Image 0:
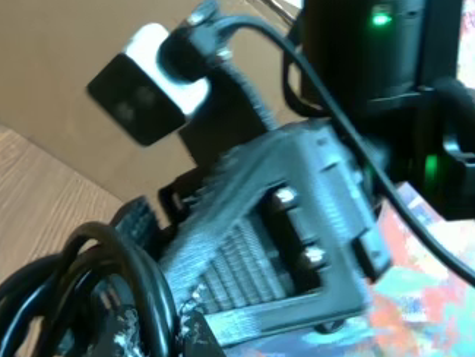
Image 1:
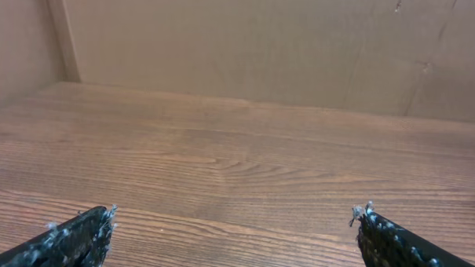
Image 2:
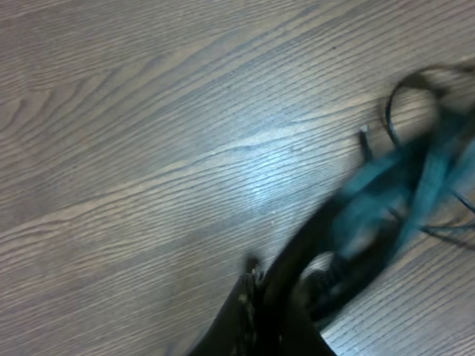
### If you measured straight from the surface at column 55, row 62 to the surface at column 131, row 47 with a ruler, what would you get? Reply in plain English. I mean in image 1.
The real-world distance between the surface at column 55, row 62 and the surface at column 131, row 47 is approximately 0.228 m.

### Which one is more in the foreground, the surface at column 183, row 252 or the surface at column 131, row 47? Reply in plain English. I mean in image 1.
Looking at the surface at column 183, row 252 and the surface at column 131, row 47, the camera sits closer to the surface at column 183, row 252.

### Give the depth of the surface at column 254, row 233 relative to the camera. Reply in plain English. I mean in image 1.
The surface at column 254, row 233 has a depth from the camera of 0.294 m.

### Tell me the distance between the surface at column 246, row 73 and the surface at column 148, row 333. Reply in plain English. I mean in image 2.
As the crow flies, the surface at column 246, row 73 to the surface at column 148, row 333 is 0.287 m.

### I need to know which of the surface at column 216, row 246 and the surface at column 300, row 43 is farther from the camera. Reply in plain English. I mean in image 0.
Of the pair the surface at column 216, row 246 and the surface at column 300, row 43, the one farther out is the surface at column 300, row 43.

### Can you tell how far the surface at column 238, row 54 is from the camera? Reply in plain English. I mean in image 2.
The estimated depth of the surface at column 238, row 54 from the camera is 0.359 m.

